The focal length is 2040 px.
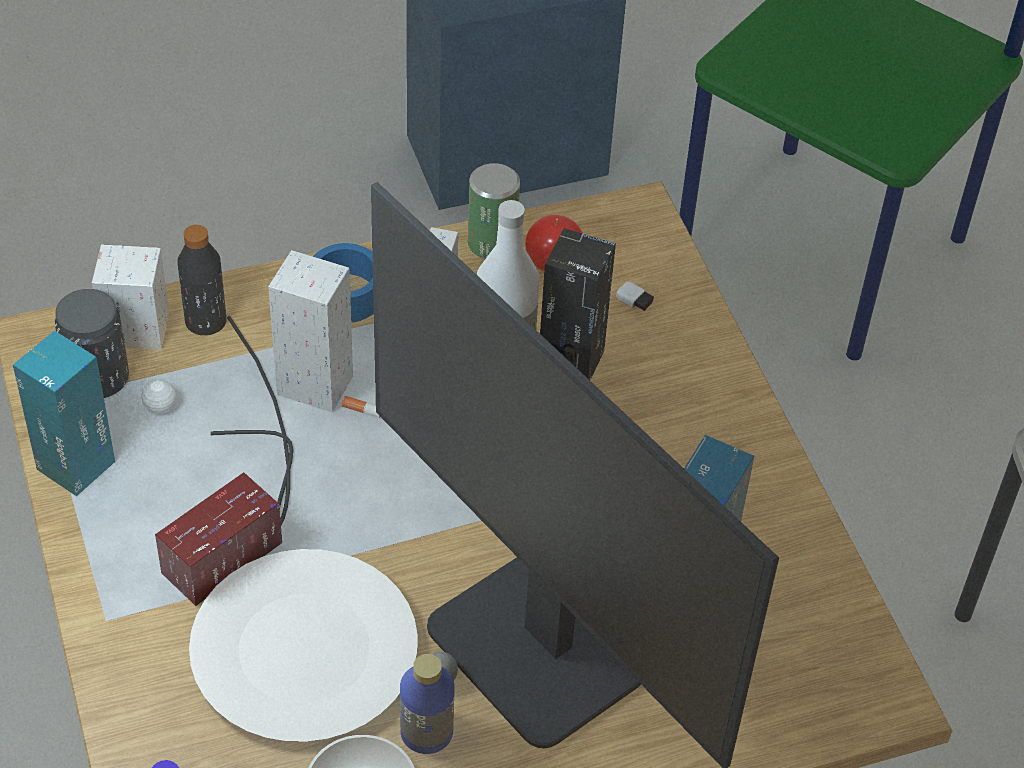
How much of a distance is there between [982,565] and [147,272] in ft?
4.689

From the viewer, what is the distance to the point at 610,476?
1969 millimetres

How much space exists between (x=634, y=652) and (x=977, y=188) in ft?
6.295

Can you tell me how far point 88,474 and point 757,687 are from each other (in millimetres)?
832

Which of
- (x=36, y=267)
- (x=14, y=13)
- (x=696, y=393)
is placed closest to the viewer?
(x=696, y=393)

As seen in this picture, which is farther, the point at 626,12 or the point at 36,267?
the point at 626,12

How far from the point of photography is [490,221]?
2.669m

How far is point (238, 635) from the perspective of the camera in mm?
2326

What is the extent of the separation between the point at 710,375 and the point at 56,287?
1560 mm

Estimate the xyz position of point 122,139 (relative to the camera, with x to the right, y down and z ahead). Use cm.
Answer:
(-75.9, -47.7, 397.9)

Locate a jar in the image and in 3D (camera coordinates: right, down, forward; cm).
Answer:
[96, 334], at (-50.0, -6.0, 245.9)

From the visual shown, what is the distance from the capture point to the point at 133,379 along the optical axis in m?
2.572

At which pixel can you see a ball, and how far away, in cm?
(159,396), 250.7 cm

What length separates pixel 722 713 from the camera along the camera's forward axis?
6.626 ft

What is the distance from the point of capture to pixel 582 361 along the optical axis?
2.557 metres

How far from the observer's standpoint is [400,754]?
7.273 ft

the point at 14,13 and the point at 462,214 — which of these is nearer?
the point at 462,214

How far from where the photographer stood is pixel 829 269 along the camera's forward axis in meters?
3.823

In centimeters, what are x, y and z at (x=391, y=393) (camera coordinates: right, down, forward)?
(-13.6, 1.1, 230.1)
